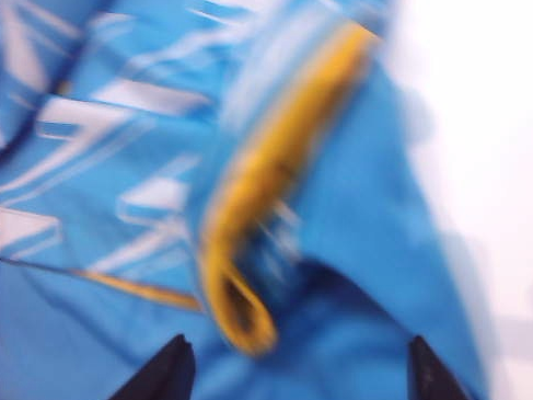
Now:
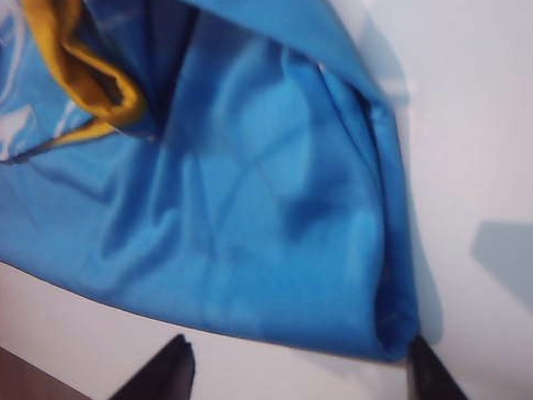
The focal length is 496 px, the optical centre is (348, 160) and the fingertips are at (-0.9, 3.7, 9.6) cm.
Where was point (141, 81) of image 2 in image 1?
[278, 320]
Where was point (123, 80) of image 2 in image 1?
[266, 319]
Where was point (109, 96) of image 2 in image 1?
[242, 320]
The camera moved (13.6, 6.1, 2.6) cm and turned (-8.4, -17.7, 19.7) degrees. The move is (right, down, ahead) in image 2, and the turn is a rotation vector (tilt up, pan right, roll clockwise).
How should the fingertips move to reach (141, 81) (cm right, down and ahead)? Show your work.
Match in image 1: (278, 320)
Lens distortion: small
Corrected for the turn = (278, 320) rotated by (8.4, 17.7, -19.7) degrees = (475, 234)
Parallax in x = 475 − 141 = 334 px
Pixels from centre = 475 − 348 = 127 px
Depth = (focal length × move right − pixels from centre × move ahead) ÷ parallax = (496 × 13.6 − 127 × 2.6) ÷ 334 = (6745.6 − 330.2) ÷ 334 = 6415.4 ÷ 334 = 19.2 cm
Right of the camera = (x − centre x) × depth ÷ focal length = (141 − 348) × 19.2 ÷ 496 = -8.0 cm
Down from the camera = (y − centre y) × depth ÷ focal length = (81 − 160) × 19.2 ÷ 496 = -3.1 cm
Offset = (right, down, depth) − fingertips = (-8.0, -3.1, 19.2) − (-0.9, 3.7, 9.6) = (-7.1, -6.8, 9.6) cm
Between the fingers? no
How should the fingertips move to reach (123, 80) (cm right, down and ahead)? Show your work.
Match in image 1: (266, 319)
Lens distortion: small
Corrected for the turn = (266, 319) rotated by (8.4, 17.7, -19.7) degrees = (463, 236)
Parallax in x = 463 − 123 = 340 px
Pixels from centre = 463 − 348 = 115 px
Depth = (focal length × move right − pixels from centre × move ahead) ÷ parallax = (496 × 13.6 − 115 × 2.6) ÷ 340 = (6745.6 − 299) ÷ 340 = 6446.6 ÷ 340 = 19.0 cm
Right of the camera = (x − centre x) × depth ÷ focal length = (123 − 348) × 19.0 ÷ 496 = -8.6 cm
Down from the camera = (y − centre y) × depth ÷ focal length = (80 − 160) × 19.0 ÷ 496 = -3.1 cm
Offset = (right, down, depth) − fingertips = (-8.6, -3.1, 19.0) − (-0.9, 3.7, 9.6) = (-7.7, -6.8, 9.4) cm
Between the fingers? no
